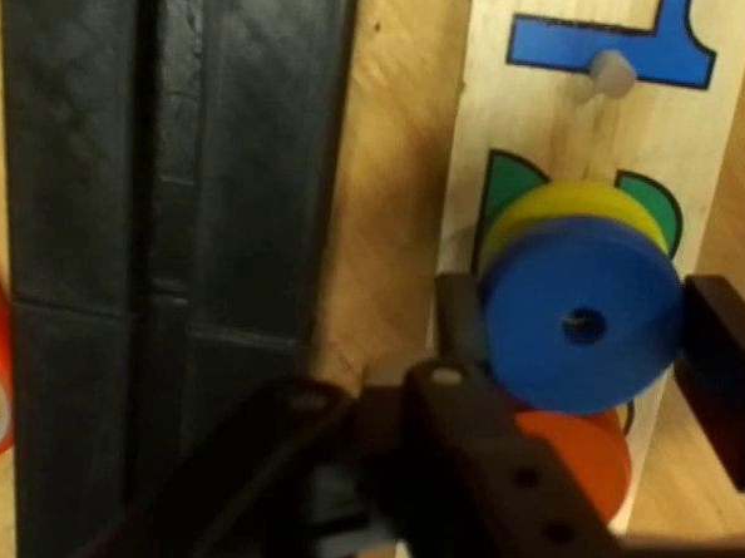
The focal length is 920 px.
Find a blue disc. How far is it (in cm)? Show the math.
Position in the image: (578, 285)
Edges: (581, 217), (581, 413)
Span in pixels = 413 - 217 = 196 px
Actual span ≈ 3.6 cm
Depth = focal length × actual span / span in pixels = 920 × 3.6 / 196 = 16.9 cm
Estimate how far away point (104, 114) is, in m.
0.17
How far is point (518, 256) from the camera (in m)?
0.16
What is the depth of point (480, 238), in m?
0.19
